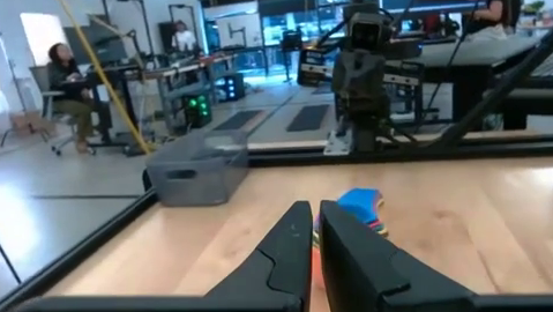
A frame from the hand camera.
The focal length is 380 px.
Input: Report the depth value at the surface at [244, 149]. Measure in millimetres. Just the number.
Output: 732
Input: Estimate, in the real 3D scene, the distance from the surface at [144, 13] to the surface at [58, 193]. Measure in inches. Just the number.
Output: 114.7
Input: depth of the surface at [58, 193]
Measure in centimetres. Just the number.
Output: 331.8
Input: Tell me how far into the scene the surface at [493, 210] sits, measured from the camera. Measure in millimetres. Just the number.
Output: 493
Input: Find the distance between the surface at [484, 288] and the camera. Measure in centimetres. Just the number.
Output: 35.3
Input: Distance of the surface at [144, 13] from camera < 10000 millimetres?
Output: Yes
